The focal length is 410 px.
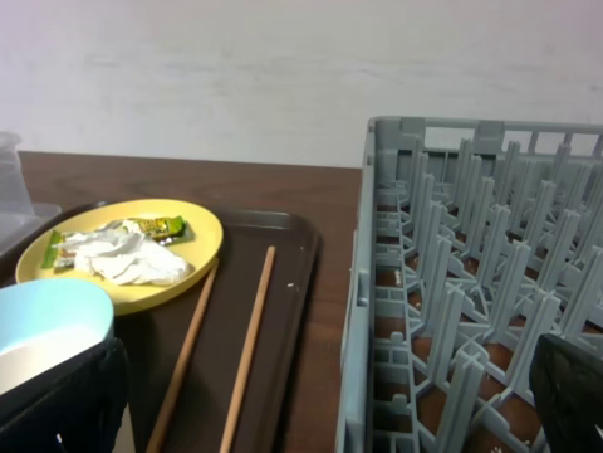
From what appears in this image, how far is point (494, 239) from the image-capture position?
0.33 m

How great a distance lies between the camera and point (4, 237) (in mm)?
439

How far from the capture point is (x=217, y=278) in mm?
389

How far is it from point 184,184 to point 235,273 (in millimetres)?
227

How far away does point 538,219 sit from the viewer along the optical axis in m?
0.37

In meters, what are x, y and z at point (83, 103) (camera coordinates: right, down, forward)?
(-0.331, -0.187, 0.633)

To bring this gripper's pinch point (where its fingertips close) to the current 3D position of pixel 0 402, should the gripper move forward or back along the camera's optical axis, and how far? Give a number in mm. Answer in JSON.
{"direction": "back", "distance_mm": 25}

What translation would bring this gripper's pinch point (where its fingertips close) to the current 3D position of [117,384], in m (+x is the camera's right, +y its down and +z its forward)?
(-0.047, 0.002, 0.001)

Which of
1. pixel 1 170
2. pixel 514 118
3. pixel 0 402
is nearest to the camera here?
pixel 0 402

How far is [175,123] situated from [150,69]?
8.1cm

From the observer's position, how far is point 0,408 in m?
0.07

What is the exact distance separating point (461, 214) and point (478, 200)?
0.221 ft

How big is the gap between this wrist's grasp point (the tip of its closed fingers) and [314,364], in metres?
0.22

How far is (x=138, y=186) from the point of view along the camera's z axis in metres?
0.56

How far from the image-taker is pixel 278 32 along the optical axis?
536mm

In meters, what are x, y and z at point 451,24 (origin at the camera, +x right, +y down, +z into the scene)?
(0.189, -0.253, 0.498)

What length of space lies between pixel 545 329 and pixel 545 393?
178 millimetres

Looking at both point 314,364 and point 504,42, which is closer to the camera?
point 314,364

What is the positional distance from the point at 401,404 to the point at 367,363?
0.09 m

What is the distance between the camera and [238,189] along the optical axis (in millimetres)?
559

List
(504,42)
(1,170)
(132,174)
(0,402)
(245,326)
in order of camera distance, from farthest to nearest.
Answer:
(132,174) > (504,42) > (1,170) > (245,326) > (0,402)

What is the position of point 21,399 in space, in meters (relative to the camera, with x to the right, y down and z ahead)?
(-0.047, 0.029, 0.071)

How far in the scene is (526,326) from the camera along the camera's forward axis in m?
0.24

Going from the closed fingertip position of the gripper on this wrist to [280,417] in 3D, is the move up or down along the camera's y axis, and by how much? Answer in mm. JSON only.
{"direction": "down", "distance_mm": 89}

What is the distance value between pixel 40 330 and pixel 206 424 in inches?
5.93

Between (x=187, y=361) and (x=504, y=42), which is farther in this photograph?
(x=504, y=42)

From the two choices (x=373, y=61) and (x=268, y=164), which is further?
(x=268, y=164)
